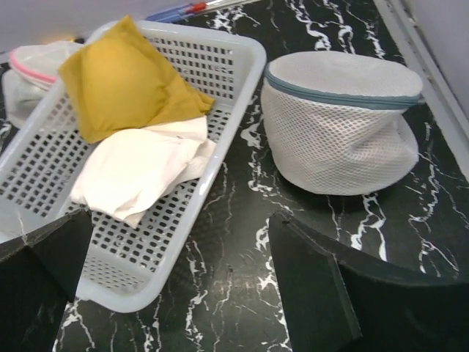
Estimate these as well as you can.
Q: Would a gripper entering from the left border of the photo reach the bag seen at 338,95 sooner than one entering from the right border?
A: no
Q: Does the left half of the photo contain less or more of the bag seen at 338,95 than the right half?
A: less
